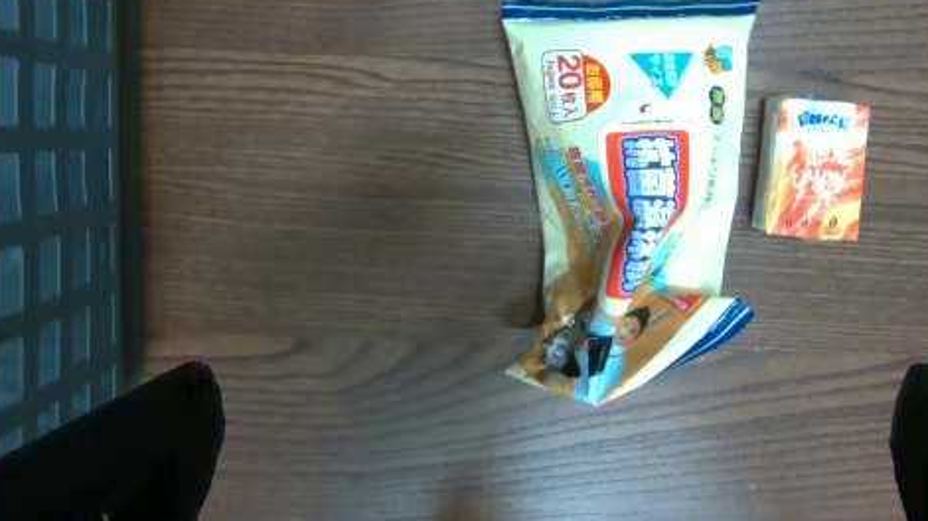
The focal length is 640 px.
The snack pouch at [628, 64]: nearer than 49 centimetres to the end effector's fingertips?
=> Yes.
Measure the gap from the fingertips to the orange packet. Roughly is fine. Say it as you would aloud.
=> Twenty-eight centimetres.
